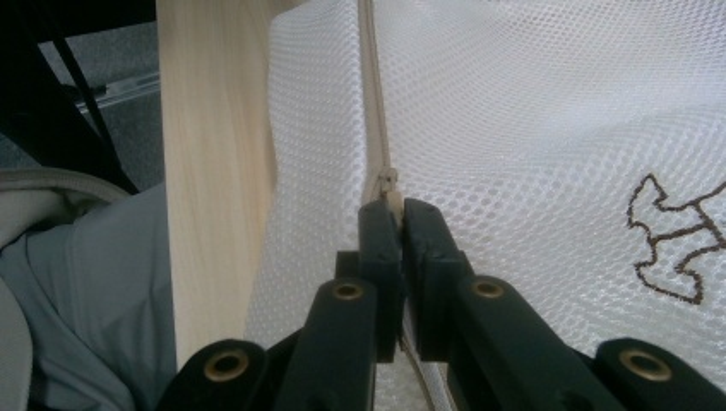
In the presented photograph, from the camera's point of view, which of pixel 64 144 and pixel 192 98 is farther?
pixel 64 144

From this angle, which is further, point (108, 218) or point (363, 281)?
point (108, 218)

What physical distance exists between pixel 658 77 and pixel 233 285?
0.27 metres

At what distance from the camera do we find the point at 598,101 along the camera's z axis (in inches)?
8.28

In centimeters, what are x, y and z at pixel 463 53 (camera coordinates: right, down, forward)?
(6.0, -9.0, 22.1)

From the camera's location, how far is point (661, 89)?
211mm

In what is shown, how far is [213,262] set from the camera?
0.19 m

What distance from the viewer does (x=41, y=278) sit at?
26.1 centimetres

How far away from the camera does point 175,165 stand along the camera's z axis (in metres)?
0.23

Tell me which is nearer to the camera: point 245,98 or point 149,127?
point 245,98

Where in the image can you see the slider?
[389, 182]

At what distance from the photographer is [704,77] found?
0.691 feet

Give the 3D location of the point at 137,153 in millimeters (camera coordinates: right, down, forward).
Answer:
(-661, -153, 1090)

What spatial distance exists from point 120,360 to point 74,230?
0.11 meters

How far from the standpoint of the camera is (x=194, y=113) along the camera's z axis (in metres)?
0.24

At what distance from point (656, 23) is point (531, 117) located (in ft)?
0.39

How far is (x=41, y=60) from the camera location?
30.4 cm

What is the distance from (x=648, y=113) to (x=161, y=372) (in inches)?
13.66
